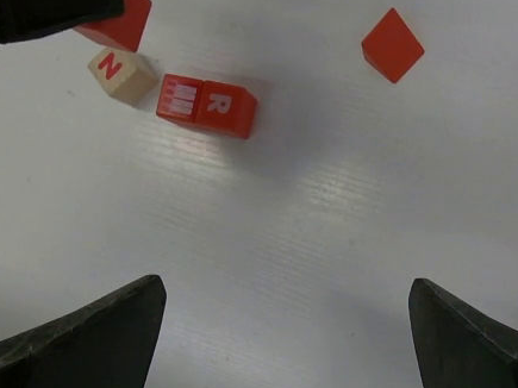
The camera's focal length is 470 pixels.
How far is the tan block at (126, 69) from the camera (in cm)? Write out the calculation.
Real size ≈ 3.5 cm
Endpoints: (105, 91), (140, 56)
Size in pixels = √((140 − 105)² + (91 − 56)²) = 49 px
Distance = focal length × real size / size in pixels = 470 × 3.5 / 49 = 33.6 cm
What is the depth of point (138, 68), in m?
0.325
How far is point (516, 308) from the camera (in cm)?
29.5
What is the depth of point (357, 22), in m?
0.318
